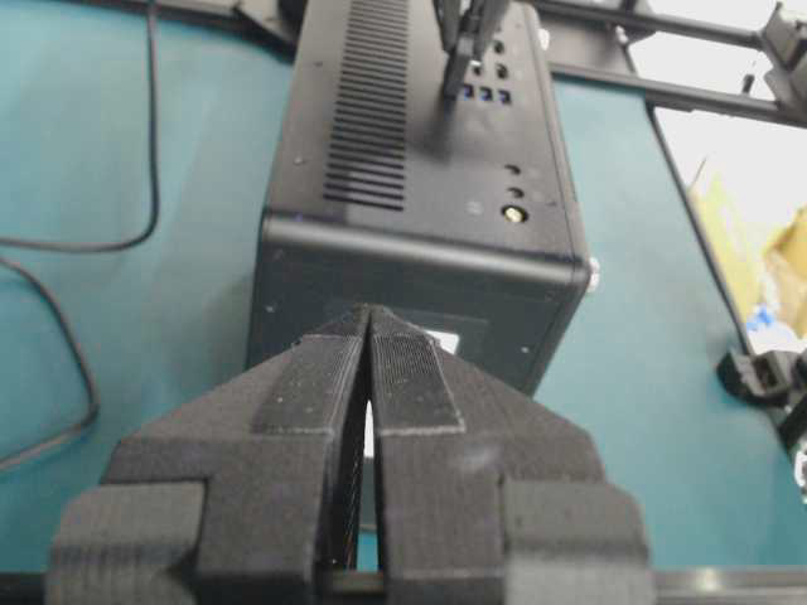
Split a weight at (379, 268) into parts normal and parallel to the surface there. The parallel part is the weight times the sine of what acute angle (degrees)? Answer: 85 degrees
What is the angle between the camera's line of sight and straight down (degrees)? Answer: 46 degrees
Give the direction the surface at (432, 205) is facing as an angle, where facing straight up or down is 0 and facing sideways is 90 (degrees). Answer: 1 degree
